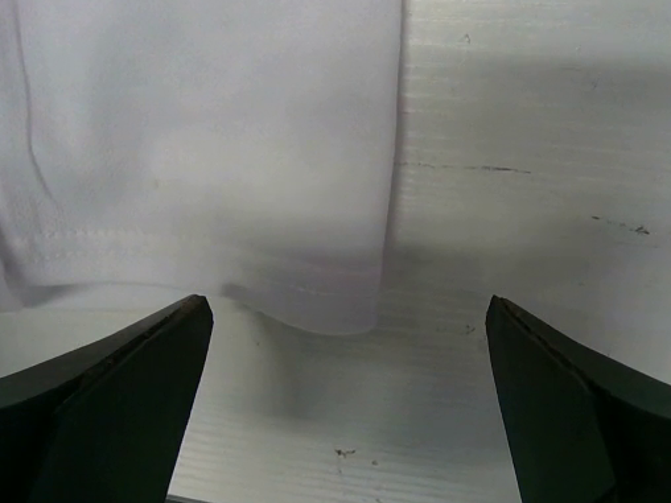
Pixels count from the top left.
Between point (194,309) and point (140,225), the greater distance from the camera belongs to point (140,225).
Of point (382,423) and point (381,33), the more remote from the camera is point (382,423).
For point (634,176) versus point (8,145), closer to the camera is point (634,176).
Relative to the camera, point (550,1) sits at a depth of 5 in.
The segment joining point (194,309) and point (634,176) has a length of 5 in.
